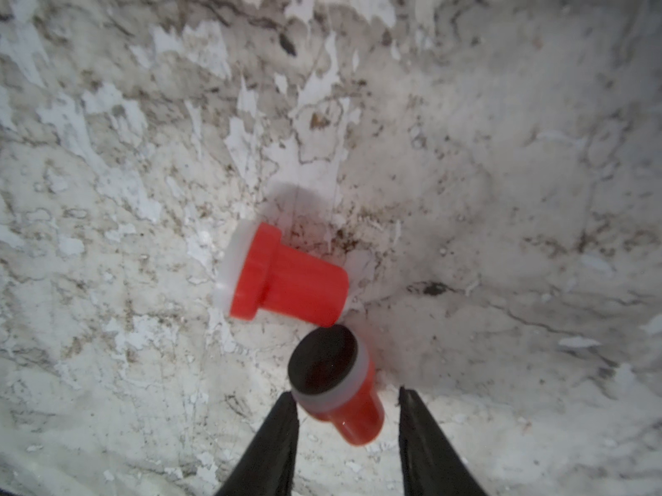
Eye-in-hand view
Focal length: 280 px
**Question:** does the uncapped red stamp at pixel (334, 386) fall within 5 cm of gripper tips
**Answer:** Yes.

